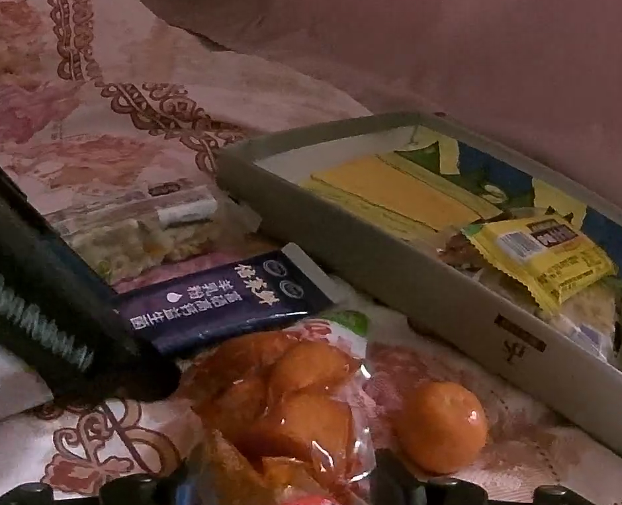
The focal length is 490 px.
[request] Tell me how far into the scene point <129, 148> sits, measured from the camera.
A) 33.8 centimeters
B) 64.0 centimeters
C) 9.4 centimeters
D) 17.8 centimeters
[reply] A
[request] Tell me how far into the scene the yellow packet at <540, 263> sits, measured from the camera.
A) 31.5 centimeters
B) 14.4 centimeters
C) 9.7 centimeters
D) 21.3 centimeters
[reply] D
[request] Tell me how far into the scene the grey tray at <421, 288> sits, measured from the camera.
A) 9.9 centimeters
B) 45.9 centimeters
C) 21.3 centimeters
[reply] C
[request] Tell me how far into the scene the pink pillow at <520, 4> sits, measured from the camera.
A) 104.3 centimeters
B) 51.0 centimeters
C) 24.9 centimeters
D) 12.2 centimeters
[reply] B
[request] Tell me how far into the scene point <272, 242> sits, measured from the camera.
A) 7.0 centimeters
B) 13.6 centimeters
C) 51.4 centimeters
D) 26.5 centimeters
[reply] D
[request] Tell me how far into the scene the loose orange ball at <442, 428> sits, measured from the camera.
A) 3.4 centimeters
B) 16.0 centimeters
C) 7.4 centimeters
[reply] B
